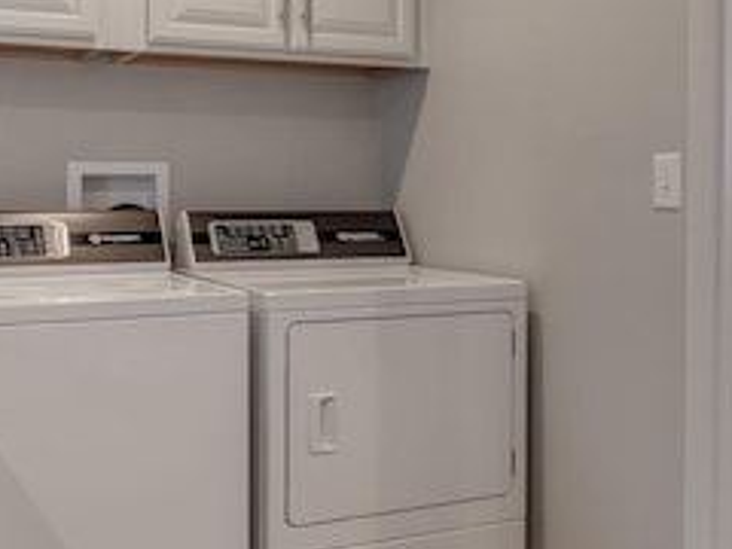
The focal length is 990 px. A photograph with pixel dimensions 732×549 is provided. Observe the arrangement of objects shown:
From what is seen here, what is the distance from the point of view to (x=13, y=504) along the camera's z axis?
1.94 meters

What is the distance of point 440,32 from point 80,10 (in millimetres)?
994

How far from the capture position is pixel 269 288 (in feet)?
7.77

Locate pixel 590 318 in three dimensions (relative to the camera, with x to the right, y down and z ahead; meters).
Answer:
(0.51, 0.10, 2.31)

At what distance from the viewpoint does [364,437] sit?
2.28m

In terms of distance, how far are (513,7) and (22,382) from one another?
147cm

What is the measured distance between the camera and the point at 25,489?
1954 mm

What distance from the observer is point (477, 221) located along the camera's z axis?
105 inches

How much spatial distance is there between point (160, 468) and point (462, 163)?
117 cm

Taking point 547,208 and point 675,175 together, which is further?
point 547,208

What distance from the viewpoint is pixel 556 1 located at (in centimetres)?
233

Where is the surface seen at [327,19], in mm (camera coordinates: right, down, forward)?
(-106, -695, 2653)

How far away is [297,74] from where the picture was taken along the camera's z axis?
2.95 meters

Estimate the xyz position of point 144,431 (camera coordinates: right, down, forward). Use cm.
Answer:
(-46, 32, 207)

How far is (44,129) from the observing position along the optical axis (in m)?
2.65

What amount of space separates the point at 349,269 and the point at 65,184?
82 cm

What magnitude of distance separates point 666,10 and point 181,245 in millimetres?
1372

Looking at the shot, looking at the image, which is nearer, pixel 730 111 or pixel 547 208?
pixel 730 111

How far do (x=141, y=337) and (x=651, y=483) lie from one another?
1.12 metres

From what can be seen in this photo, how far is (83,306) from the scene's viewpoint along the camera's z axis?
199 cm

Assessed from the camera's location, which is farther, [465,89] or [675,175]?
[465,89]
